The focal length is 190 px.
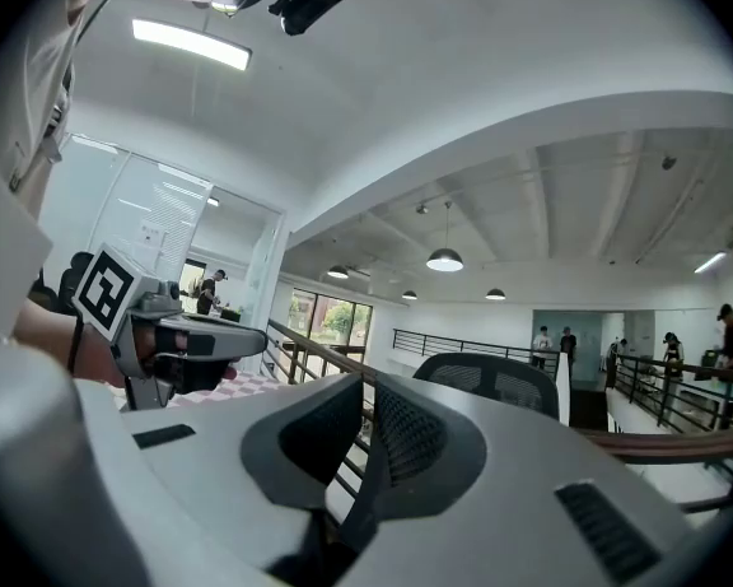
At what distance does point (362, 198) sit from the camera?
1.326 metres

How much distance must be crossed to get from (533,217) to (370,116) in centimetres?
346.4

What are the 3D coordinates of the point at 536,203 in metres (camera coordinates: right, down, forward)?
(2.943, -1.537, 2.466)

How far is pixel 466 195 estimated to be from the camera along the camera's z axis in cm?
287.4

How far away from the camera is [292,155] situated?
2091mm

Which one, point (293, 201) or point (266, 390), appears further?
point (293, 201)

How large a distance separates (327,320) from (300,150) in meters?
4.930

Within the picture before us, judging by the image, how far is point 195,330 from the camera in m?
0.141

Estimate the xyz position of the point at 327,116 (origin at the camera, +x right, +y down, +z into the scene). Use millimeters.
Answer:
(-486, -2126, 1791)

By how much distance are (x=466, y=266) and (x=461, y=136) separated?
5560mm

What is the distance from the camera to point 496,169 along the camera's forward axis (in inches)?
85.41

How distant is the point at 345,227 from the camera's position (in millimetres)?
4273

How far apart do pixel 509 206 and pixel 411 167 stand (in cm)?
312.2

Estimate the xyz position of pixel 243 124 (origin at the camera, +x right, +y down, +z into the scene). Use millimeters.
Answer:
(-1529, -2046, 1639)

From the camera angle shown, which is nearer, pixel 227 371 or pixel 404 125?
pixel 227 371

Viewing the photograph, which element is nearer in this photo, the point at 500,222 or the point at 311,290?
the point at 500,222

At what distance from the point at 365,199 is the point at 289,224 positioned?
1.272 metres

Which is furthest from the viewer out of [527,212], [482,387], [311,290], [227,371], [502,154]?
[311,290]

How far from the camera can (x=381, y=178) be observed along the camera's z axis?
1.099 m

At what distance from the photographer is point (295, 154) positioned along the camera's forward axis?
2.120 meters

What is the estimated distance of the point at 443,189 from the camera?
277.3cm

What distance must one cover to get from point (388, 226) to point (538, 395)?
4032 millimetres

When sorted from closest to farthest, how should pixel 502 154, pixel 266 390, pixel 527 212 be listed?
pixel 502 154
pixel 266 390
pixel 527 212
